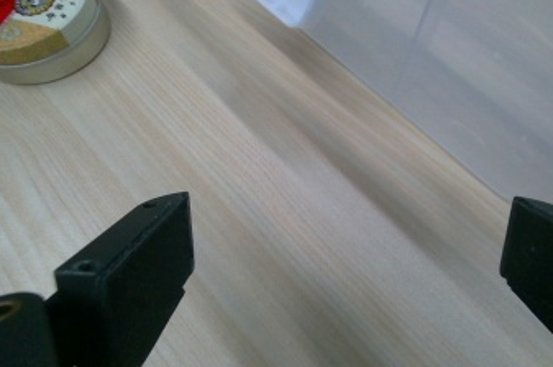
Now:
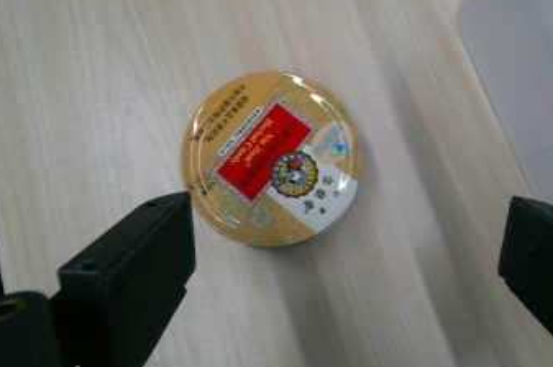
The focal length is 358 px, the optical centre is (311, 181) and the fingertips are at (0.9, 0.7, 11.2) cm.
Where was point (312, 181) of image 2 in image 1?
[50, 1]
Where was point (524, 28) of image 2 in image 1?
out of view
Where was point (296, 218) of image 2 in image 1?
[41, 26]
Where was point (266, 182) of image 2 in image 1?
[10, 11]
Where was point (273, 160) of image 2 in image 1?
out of view
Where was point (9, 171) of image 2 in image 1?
out of view
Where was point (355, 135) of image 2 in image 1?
out of view
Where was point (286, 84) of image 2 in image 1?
out of view
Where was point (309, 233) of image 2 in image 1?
[54, 31]
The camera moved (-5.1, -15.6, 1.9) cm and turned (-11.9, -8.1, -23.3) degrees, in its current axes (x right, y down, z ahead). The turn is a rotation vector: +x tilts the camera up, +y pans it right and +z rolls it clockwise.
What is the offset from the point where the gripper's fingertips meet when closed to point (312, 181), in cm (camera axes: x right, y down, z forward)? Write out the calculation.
Match in image 1: (50, 1)
Lens distortion: small
Corrected for the turn = (50, 1) rotated by (11.9, 8.1, 23.3) degrees = (196, -175)
Parallax in y = -175 − 181 = -356 px
Pixels from centre = -175 − 181 = -356 px
Depth = (focal length × move down − pixels from centre × move ahead) ÷ parallax = (358 × (-15.6) − (-356) × 1.9) ÷ (-356) = (-5584.8 − (-676.4)) ÷ (-356) = -4908.4 ÷ (-356) = 13.8 cm
Right of the camera = (x − centre x) × depth ÷ focal length = (312 − 311) × 13.8 ÷ 358 = 0.0 cm
Down from the camera = (y − centre y) × depth ÷ focal length = (181 − 181) × 13.8 ÷ 358 = 0.0 cm
From the fingertips = (right, down, depth) − fingertips = (0.0, 0.0, 13.8) − (0.9, 0.7, 11.2) = (-0.9, -0.7, 2.6) cm
Between the fingers? no
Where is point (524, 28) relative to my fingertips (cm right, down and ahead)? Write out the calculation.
Match in image 1: out of view, so can't triangulate
Depth by eye ≈ 17.6 cm
Right of the camera ≈ 10.6 cm
Down from the camera ≈ -7.6 cm
From the fingertips = (right, down, depth) − fingertips = (10.6, -7.6, 17.6) − (0.9, 0.7, 11.2) = (9.7, -8.3, 6.4) cm
Between the fingers? no
